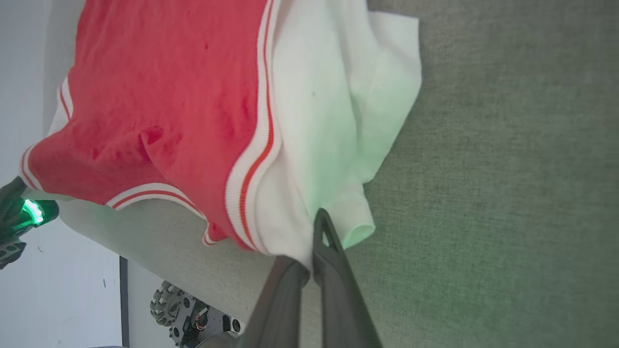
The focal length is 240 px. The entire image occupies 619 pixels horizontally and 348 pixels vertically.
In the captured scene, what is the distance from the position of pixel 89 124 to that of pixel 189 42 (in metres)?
0.14

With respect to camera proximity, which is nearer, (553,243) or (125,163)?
(553,243)

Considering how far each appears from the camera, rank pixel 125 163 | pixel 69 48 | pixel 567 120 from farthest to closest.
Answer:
1. pixel 69 48
2. pixel 125 163
3. pixel 567 120

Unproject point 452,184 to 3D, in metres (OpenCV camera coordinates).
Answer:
(0.067, 0.005, 0.109)

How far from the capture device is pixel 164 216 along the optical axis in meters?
0.24

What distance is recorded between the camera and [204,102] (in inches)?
6.29

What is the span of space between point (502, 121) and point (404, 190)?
50mm

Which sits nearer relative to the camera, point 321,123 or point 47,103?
point 321,123

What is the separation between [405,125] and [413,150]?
13mm

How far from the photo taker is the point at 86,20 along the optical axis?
0.837 ft

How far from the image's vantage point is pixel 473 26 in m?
0.10

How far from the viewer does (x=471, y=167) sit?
10.5cm

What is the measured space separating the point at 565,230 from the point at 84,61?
0.41 m

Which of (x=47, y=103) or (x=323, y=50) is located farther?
(x=47, y=103)

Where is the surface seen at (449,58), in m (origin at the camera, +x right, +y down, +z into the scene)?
(0.065, -0.052, 0.106)

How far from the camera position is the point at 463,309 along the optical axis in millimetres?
110

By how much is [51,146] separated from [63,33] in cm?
21.5

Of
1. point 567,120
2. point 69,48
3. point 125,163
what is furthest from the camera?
point 69,48

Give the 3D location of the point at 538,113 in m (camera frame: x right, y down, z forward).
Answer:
(0.093, -0.024, 0.092)

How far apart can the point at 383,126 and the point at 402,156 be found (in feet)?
0.06

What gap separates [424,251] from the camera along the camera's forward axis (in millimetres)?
116

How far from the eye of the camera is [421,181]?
0.12 m

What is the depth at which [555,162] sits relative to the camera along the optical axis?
0.09m
